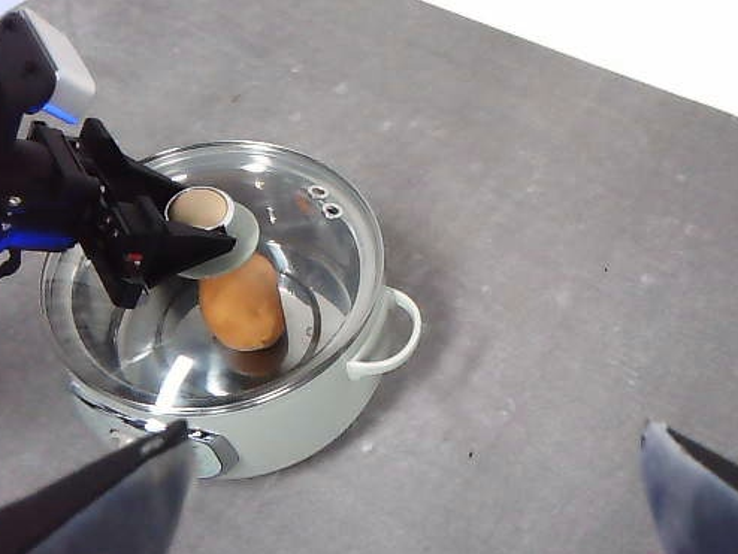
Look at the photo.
> Estimate the camera's range to the spot at <39, 136>. (Unit: inches) Answer in a sentence.
Looking through the camera, the spot at <39, 136> is about 15in away.
> Depth of the spot at <658, 368> from the viewer? (Unit: inches) Answer in a sentence.
The camera sees the spot at <658, 368> at a depth of 23in.
> Tell which is farther away: the spot at <356, 285> or the spot at <90, 23>. Answer in a sentence.
For the spot at <356, 285> versus the spot at <90, 23>, the deeper object is the spot at <90, 23>.
> am i right that the spot at <174, 448> is further from camera than the spot at <407, 444>
Reply YES or NO.
NO
> From the camera, how far is the spot at <85, 151>? (Unit: inches) Answer in a sentence.
From the lens, the spot at <85, 151> is about 17in away.
> Distance of the spot at <174, 448> relative to the spot at <356, 285>? (Unit: inches) Answer in a sentence.
The Euclidean distance from the spot at <356, 285> to the spot at <174, 448> measures 15in.
> What is the distance between the spot at <407, 444> and the spot at <85, 151>, measured point to point? (Unit: inches) Answer in a sentence.
The spot at <407, 444> and the spot at <85, 151> are 13in apart.
